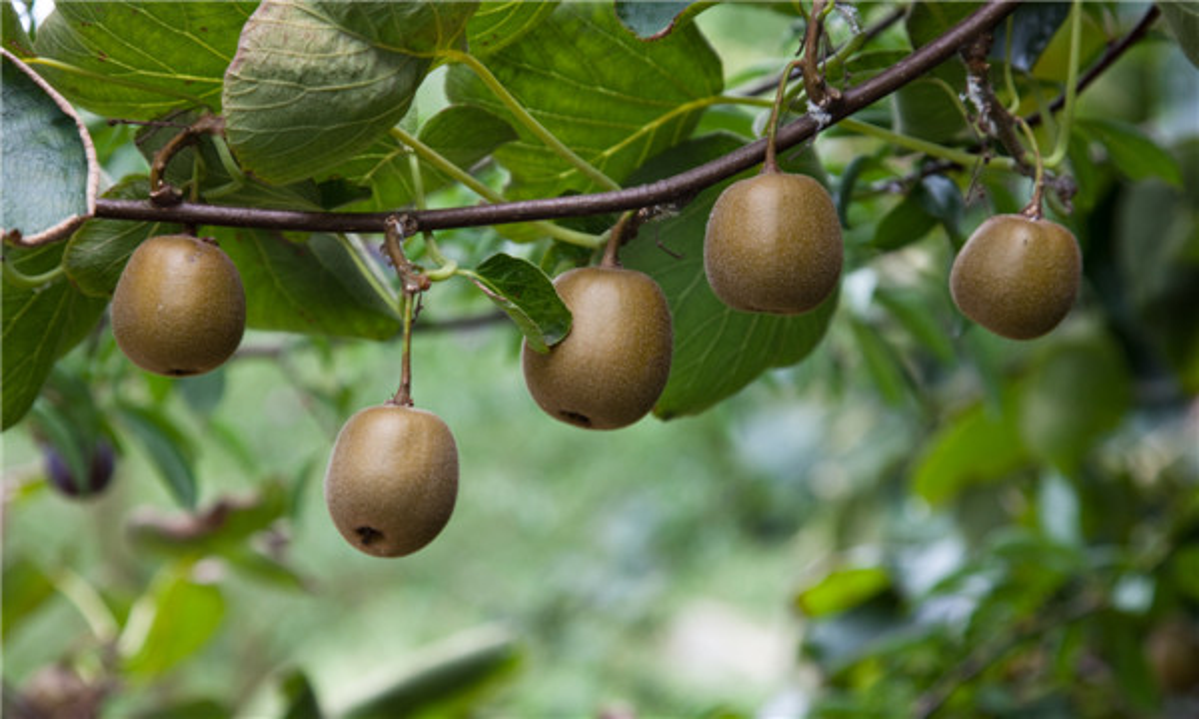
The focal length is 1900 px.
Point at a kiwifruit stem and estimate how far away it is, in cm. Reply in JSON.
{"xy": [406, 302], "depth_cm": 58.2}
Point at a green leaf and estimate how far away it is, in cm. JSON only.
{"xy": [706, 318], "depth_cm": 73.9}
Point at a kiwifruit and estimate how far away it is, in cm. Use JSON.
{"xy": [604, 350], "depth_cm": 60.5}
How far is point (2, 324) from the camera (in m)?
0.682
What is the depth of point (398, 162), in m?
0.674
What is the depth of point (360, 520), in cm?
58.5
